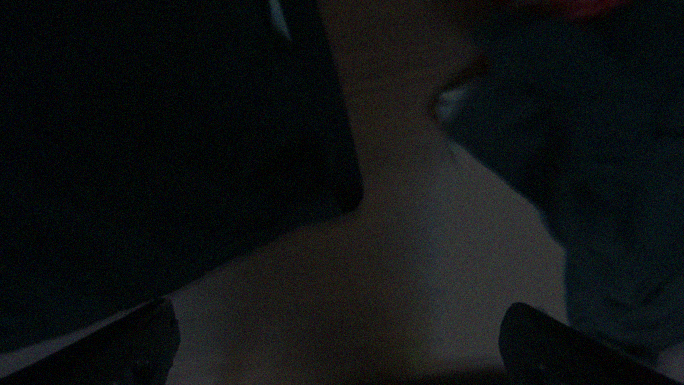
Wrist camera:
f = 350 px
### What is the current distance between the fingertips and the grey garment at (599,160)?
0.226 metres

